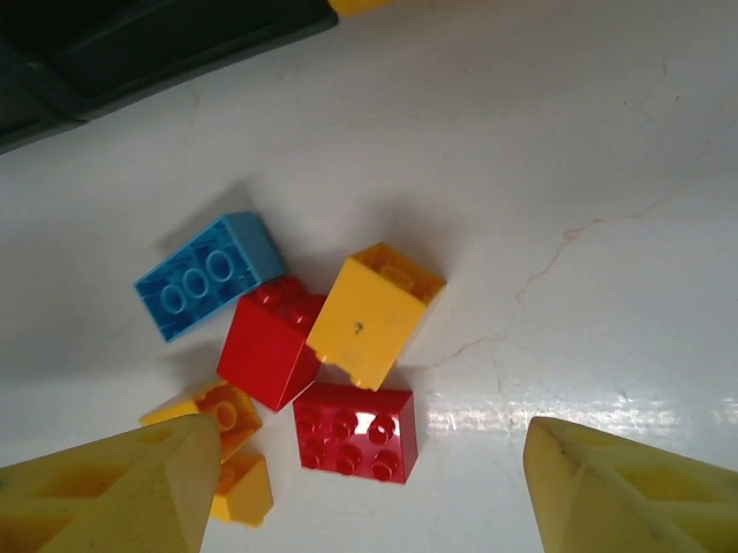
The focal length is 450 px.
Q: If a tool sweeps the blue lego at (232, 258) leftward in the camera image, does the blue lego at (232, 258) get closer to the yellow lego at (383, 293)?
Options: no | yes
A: no
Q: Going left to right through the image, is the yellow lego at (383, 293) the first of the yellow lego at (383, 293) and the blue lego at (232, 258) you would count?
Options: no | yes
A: no
